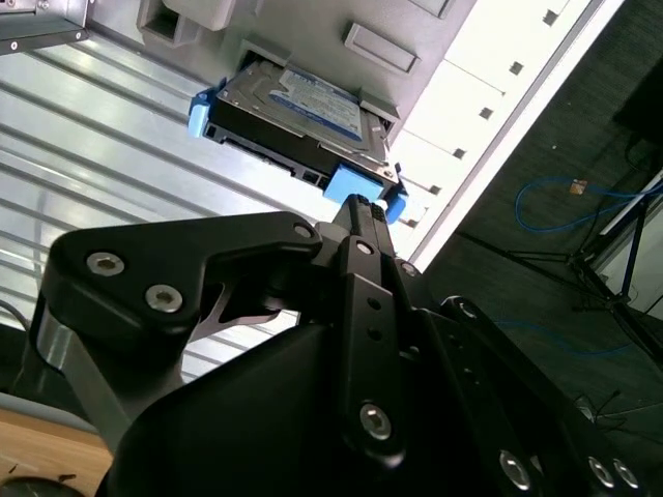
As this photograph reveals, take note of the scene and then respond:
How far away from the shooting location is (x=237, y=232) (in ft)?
0.33

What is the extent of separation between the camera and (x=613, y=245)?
124.7 centimetres

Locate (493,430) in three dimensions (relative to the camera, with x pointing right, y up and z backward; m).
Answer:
(0.029, -0.032, -0.072)

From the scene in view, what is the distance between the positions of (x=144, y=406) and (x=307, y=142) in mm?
160

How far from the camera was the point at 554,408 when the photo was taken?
0.09 m

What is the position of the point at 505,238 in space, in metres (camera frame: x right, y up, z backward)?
(0.580, 0.026, -1.358)

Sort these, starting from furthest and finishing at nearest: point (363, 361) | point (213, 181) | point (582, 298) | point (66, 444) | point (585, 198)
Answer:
point (582, 298), point (585, 198), point (66, 444), point (213, 181), point (363, 361)

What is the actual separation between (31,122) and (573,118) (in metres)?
1.26

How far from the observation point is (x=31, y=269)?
1.451ft

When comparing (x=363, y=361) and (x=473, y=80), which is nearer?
(x=363, y=361)

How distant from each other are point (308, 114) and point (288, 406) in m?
0.19

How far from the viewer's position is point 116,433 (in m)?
0.07

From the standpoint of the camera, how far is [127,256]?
79mm

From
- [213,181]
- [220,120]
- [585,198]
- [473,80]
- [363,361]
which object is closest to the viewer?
[363,361]

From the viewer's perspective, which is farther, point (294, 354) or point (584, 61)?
point (584, 61)

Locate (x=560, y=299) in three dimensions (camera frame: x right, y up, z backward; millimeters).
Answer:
(829, -192, -1464)

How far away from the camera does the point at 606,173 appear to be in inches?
48.34

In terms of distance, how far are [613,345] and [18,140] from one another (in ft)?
6.22

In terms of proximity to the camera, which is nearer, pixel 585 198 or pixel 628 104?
pixel 628 104

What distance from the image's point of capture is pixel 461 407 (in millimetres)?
74

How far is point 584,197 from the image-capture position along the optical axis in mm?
1271

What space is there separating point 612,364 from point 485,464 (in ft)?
6.47

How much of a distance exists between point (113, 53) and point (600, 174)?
4.409 feet
